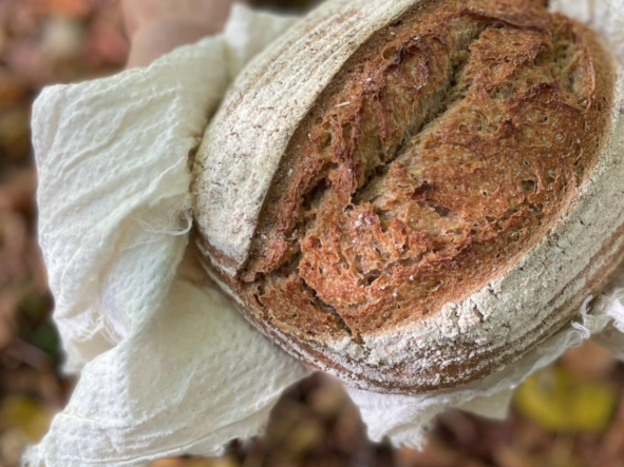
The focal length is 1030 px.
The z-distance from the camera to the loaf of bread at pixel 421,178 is 50 centimetres.
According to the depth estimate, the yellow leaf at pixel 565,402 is 76 centimetres from the camera.
